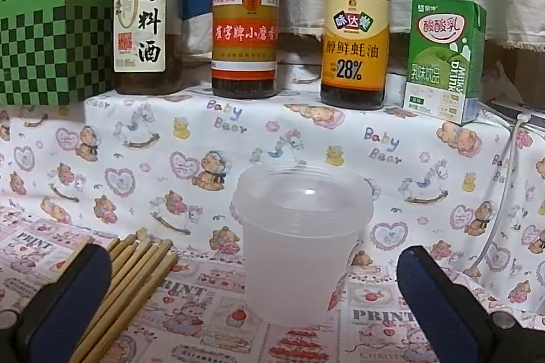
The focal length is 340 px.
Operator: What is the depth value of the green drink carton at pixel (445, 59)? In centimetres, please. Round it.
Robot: 25 centimetres
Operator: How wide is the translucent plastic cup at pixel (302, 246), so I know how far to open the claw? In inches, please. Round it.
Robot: 3 inches
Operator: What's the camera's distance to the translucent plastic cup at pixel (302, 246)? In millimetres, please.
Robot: 194 millimetres
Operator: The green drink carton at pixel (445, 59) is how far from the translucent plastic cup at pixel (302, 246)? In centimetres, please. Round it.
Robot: 20 centimetres
